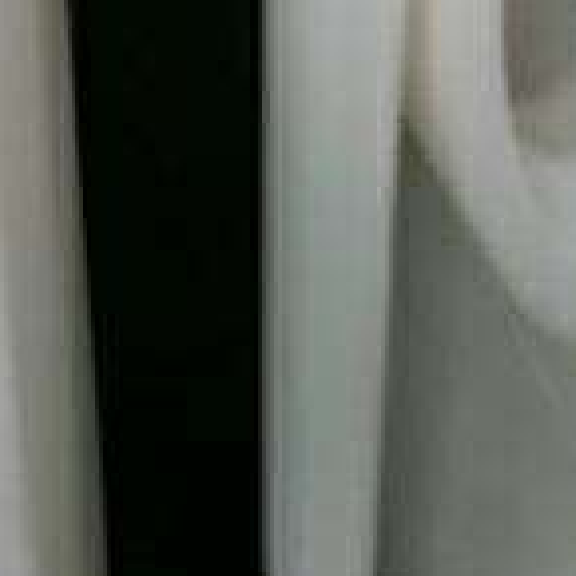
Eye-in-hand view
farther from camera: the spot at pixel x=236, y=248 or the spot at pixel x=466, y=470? spot at pixel x=466, y=470
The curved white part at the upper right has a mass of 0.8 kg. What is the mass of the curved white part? 0.8 kg
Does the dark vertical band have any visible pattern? No, it looks plain and almost uniformly black.
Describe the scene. This is a blurry close-up of pale, whitish-grey surfaces with a black vertical band between two of them. A curved white part is at the upper right, above a plain grey area. It's too close and blurred to tell for certain what the objects are.
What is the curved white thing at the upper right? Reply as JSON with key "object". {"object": "unidentified curved, rounded white part"}
